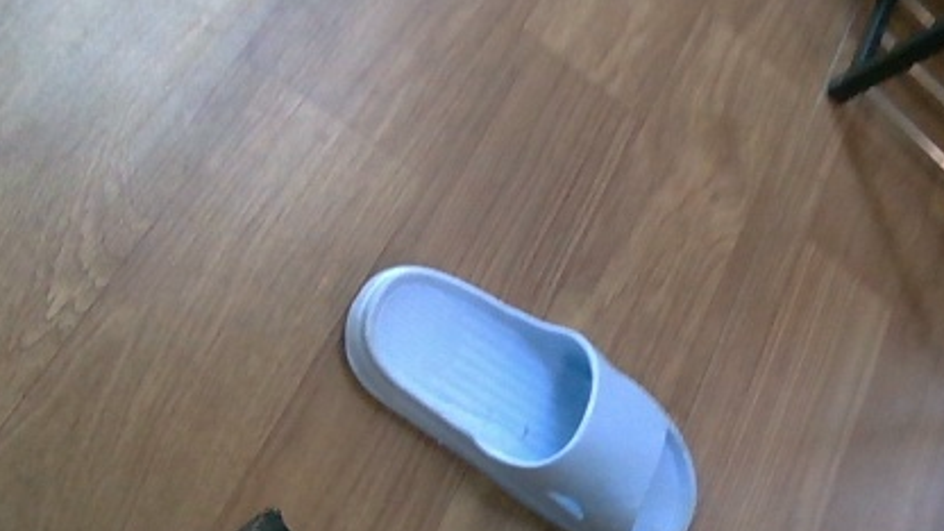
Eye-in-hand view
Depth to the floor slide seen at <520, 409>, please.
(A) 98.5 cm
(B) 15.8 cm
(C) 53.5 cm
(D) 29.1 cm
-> (C) 53.5 cm
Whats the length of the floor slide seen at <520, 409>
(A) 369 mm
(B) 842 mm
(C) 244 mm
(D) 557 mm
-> (C) 244 mm
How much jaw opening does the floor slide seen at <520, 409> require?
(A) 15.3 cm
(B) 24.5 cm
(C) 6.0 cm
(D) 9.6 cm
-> (D) 9.6 cm
